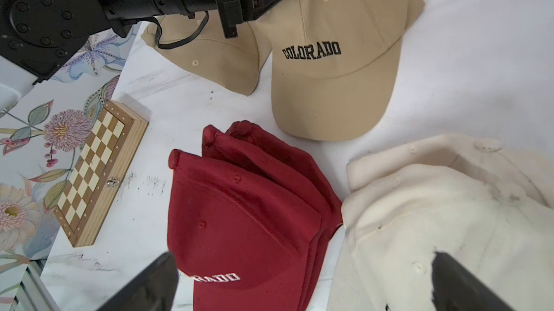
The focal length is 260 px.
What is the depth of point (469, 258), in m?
0.151
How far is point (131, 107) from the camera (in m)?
0.539
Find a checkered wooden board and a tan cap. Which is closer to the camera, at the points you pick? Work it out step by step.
Checkered wooden board: at (85, 183), depth ≈ 49.7 cm
Tan cap: at (333, 29), depth ≈ 28.2 cm
Depths: 28.2 < 49.7
Closer: tan cap
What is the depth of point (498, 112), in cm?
25.6
